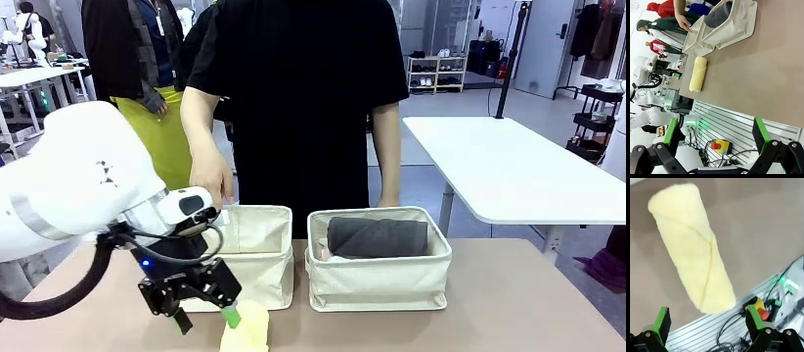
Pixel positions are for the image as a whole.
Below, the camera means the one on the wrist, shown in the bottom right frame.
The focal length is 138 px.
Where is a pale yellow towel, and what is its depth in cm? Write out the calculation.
Pixel: (692, 278)
Opposite edges: (671, 258), (716, 242)
Apparent size = sqrt((716 - 671)^2 + (258 - 242)^2) = 48 px
True size: about 7.4 cm
Distance = focal length * true size / apparent size = 138 * 7.4 / 48 = 21.3 cm
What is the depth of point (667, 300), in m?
0.266
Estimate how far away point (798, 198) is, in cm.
32.4
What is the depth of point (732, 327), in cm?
58.6
